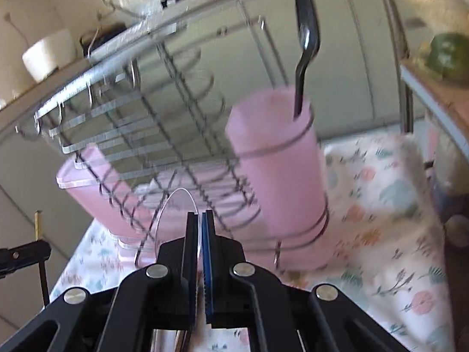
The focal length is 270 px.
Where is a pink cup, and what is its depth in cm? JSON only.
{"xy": [277, 149], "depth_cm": 15.5}
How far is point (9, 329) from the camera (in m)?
0.58
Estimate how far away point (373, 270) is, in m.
0.19
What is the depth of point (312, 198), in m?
0.19
